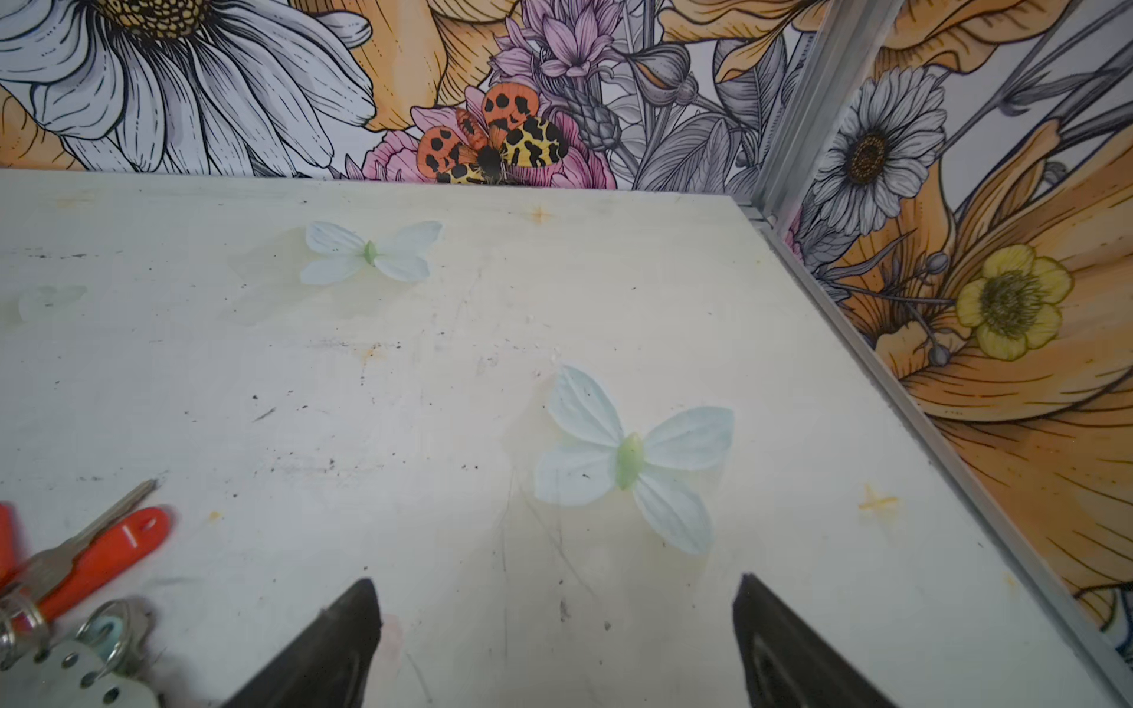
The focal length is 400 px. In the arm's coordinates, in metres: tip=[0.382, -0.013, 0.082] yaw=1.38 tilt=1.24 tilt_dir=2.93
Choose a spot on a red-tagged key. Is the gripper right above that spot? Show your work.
Red-tagged key: pixel (104, 553)
Spot straight below the gripper: (539, 666)
Gap right in the picture: about -0.173 m
Gap up in the picture: about 0.035 m
Picture right, in the arm's axes = (cos(yaw), sin(yaw)) = (cos(1.38), sin(1.38)) = (0.190, 0.982)
Picture up, in the arm's axes = (-sin(yaw), cos(yaw)) = (-0.982, 0.190)
Move = gap right * picture right + gap up * picture up = -0.173 * (0.190, 0.982) + 0.035 * (-0.982, 0.190) = (-0.067, -0.163) m
New position = tip + move = (0.382, -0.013) + (-0.067, -0.163) = (0.315, -0.176) m
Length of the move = sqrt((-0.067)^2 + (-0.163)^2) = 0.176 m
Lined up (within 0.02 m)? 0.176 >= 0.02, so no
